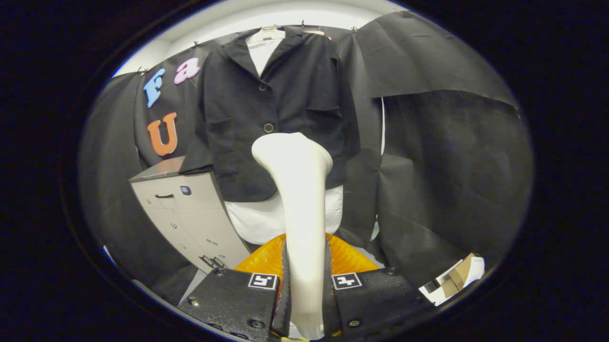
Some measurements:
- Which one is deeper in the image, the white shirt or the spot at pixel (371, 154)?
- The spot at pixel (371, 154).
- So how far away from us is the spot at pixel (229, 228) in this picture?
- About 48.6 cm.
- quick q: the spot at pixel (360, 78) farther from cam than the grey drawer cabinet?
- Yes.
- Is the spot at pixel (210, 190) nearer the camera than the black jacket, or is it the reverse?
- The black jacket.
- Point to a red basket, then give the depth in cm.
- Not found.
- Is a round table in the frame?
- No.
